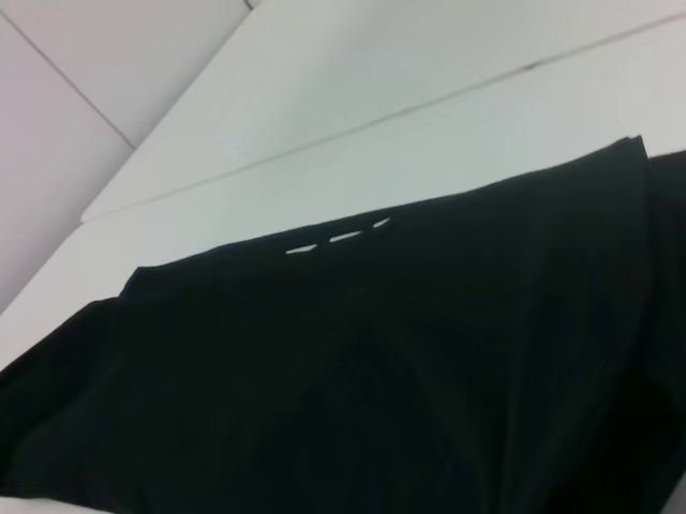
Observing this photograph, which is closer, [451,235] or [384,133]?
[451,235]

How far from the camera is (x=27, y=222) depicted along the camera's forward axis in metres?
0.93

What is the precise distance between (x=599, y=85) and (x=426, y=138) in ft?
0.43

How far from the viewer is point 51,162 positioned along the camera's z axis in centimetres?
95.9

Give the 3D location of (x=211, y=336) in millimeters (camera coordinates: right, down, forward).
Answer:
(-96, 54, 455)

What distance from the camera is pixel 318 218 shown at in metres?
0.50

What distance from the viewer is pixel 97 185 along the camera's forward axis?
100.8cm

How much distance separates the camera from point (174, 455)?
0.39 m

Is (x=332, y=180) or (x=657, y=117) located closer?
(x=657, y=117)

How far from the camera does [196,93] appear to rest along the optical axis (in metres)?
1.05

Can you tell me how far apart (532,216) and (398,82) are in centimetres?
28.9

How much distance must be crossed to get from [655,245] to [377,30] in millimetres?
520

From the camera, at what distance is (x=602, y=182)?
0.34 meters

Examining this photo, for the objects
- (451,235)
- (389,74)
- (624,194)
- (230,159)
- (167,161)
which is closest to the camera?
(624,194)

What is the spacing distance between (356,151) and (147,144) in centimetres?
57.8

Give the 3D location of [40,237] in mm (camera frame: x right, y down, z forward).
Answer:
(-443, -33, 940)

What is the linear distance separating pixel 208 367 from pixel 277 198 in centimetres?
19.5

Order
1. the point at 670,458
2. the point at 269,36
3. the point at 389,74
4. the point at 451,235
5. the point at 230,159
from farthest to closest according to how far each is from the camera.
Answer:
the point at 269,36 > the point at 230,159 > the point at 389,74 > the point at 451,235 > the point at 670,458

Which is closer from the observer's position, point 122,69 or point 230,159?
point 230,159

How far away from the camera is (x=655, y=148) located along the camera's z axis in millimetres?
337

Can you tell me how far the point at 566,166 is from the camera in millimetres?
363

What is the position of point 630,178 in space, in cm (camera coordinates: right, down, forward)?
(14.0, -4.1, 32.7)

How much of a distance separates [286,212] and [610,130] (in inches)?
10.56
